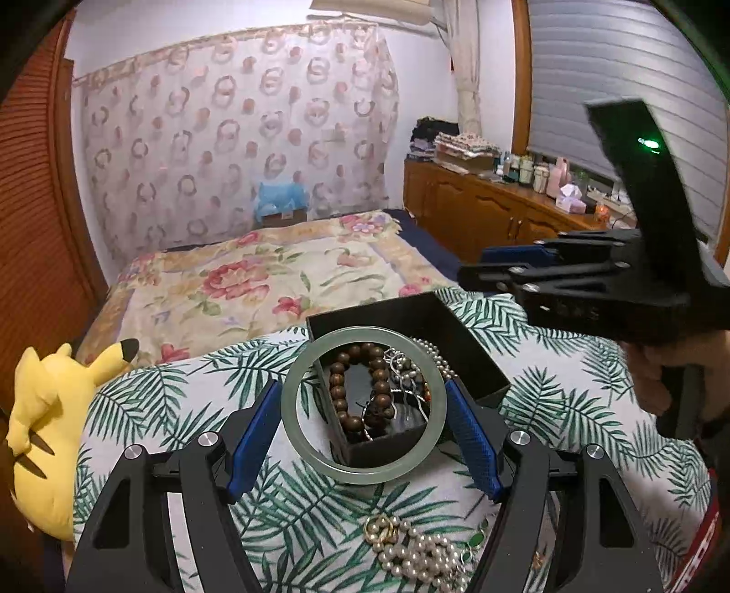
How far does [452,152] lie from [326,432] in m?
1.769

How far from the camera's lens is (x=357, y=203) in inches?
79.37

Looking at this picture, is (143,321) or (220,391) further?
(143,321)

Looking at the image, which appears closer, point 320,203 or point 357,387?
point 357,387

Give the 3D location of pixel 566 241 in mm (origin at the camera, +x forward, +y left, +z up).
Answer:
(156, -141, 49)

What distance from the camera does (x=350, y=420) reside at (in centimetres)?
20.5

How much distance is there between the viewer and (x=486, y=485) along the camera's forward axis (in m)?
0.064

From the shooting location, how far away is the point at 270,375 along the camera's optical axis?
0.260 meters

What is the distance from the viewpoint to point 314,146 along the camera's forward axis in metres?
1.693

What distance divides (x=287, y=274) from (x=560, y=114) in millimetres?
1818

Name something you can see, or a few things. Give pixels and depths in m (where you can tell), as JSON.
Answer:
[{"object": "black jewelry box", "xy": [388, 314], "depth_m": 0.267}, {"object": "pale green jade bangle", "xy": [364, 475]}]

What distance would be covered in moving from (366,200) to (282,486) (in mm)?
2090

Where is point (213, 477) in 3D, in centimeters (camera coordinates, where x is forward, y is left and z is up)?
(5.7, 4.0, -4.5)

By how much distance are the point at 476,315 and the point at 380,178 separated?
6.204 feet

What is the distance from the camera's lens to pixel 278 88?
4.439 ft

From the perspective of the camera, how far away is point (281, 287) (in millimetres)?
907

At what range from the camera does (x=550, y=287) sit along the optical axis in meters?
0.108

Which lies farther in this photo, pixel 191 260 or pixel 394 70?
pixel 394 70
